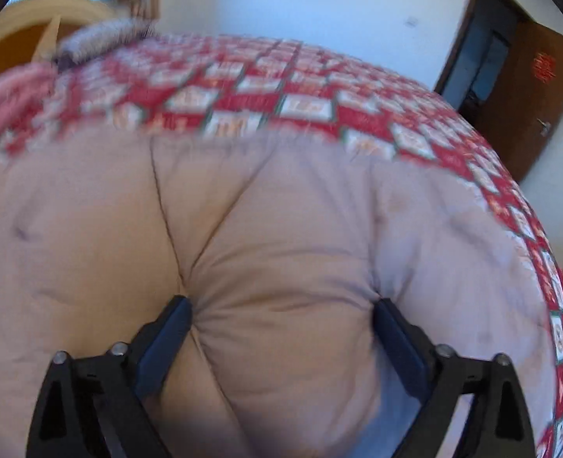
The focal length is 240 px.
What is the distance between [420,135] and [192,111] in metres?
0.409

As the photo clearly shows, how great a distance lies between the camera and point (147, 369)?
6.0 cm

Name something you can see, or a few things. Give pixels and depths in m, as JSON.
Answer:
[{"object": "jacket", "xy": [287, 241], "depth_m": 0.107}]

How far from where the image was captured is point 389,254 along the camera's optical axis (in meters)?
0.118

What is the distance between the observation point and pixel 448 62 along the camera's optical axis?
1376 mm

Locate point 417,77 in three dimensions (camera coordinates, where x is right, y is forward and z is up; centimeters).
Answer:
(123.9, 158.6, 138.1)

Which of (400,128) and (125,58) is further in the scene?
(125,58)

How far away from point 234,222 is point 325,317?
61 millimetres

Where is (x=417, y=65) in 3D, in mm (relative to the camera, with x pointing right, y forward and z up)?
(1206, 1498, 1459)

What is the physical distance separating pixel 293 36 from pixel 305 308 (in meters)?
2.129

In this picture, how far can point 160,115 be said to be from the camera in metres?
0.280

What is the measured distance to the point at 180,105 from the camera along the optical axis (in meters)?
0.305

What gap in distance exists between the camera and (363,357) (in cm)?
8.6

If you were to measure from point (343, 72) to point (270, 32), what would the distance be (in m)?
1.455

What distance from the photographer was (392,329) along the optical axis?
0.085m

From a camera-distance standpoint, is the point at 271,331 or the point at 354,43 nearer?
the point at 271,331

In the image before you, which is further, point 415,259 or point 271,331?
point 415,259

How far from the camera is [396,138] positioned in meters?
0.337
